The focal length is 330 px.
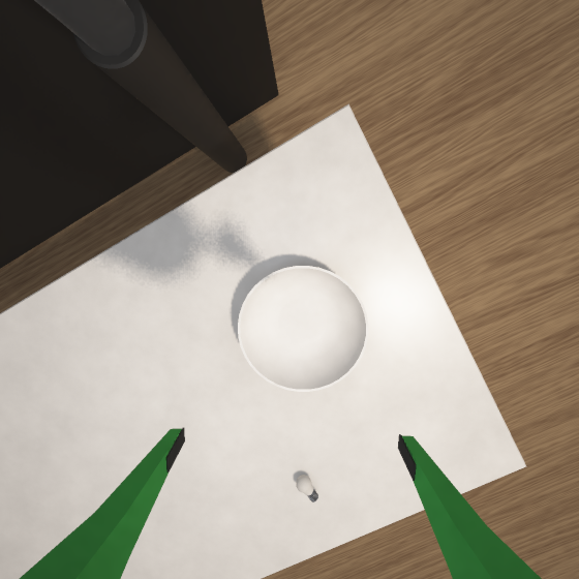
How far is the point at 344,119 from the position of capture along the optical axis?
40.2 centimetres

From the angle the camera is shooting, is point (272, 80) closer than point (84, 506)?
No

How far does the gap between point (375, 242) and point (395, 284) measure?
62 mm

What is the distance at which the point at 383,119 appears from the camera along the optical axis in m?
1.00

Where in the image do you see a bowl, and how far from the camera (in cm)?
(303, 328), 44.5 cm

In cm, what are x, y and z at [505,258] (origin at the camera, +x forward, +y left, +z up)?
(105.6, -69.8, 9.9)

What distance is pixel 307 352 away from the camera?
44.9 centimetres

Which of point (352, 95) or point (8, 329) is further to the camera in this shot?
point (352, 95)

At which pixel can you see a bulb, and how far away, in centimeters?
(306,487), 46.6 centimeters

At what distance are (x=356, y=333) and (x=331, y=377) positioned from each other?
6.5 centimetres

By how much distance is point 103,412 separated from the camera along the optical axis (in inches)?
19.06

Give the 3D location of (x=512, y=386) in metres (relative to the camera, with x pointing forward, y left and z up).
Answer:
(1.127, -0.770, -0.334)

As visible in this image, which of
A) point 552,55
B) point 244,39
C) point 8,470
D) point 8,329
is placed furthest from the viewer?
point 552,55

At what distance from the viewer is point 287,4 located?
961 mm

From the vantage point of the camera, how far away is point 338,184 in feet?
1.36

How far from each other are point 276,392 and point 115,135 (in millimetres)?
695

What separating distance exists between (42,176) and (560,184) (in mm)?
1436

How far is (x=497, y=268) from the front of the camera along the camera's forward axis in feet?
3.48

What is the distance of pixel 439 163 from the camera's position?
1.02m
